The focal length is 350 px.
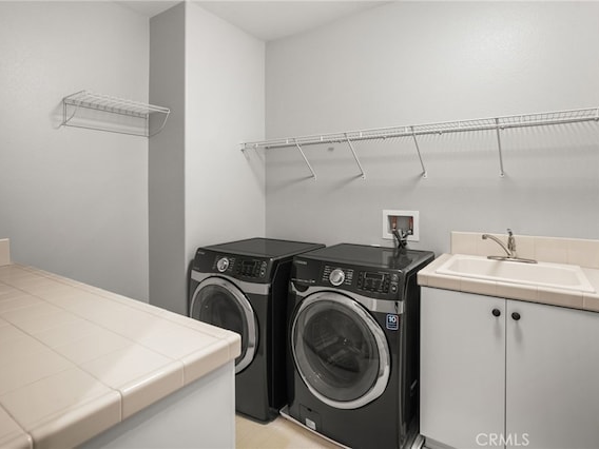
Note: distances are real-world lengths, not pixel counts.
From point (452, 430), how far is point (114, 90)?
2839 millimetres

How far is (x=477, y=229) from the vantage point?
211 cm

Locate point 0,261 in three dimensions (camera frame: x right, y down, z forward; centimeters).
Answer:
(-154, 19, 182)

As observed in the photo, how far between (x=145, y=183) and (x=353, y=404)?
2026 millimetres

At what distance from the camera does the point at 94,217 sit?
230 cm

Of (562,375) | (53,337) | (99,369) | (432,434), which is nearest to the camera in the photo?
(99,369)

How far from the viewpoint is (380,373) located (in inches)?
66.7

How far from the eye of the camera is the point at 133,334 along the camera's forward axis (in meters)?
0.94

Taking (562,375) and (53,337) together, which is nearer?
(53,337)

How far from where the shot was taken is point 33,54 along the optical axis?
6.54 ft

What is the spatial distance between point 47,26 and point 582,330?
3078 mm

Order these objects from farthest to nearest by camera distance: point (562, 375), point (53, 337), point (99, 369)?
1. point (562, 375)
2. point (53, 337)
3. point (99, 369)

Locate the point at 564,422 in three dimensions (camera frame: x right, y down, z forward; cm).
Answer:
(108, 80, 142)

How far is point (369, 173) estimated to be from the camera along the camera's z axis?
8.17ft

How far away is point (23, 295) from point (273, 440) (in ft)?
4.66

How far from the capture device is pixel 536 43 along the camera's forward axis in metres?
1.90

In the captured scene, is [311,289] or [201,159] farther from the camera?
[201,159]

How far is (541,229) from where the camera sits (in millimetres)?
1931

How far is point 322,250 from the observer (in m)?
2.26

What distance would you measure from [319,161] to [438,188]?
3.01ft

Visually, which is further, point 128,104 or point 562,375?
point 128,104

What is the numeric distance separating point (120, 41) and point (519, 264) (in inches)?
113

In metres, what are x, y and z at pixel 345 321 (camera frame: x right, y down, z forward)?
(0.24, 0.50, 1.81)
